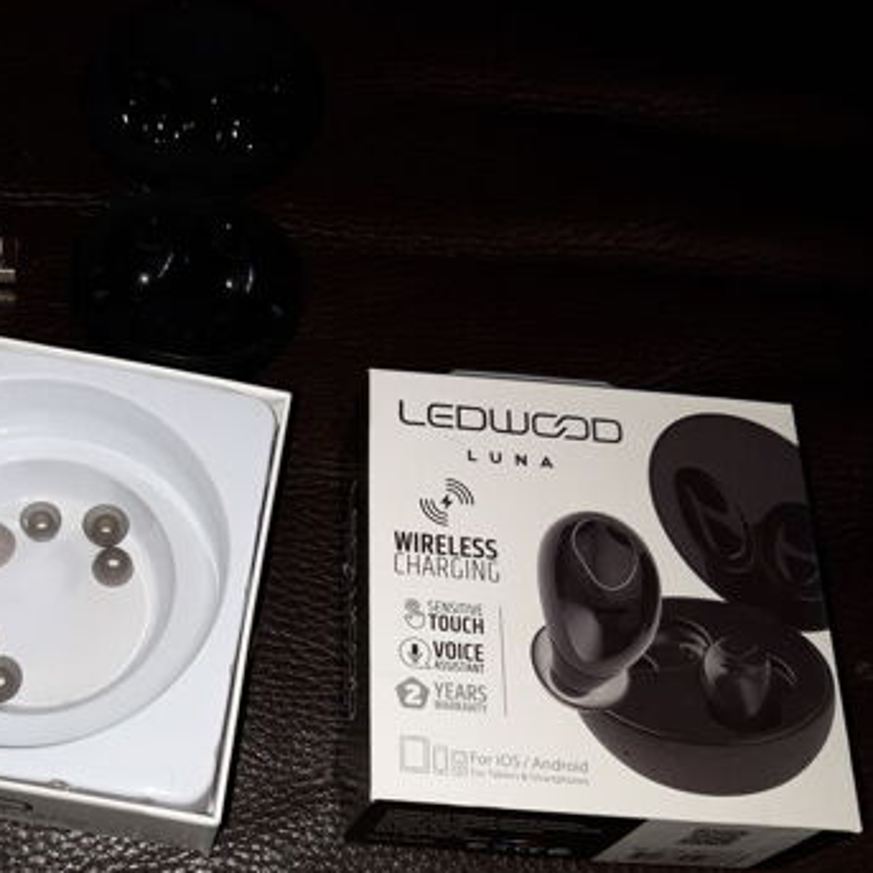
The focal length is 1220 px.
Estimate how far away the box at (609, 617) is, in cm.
30.9
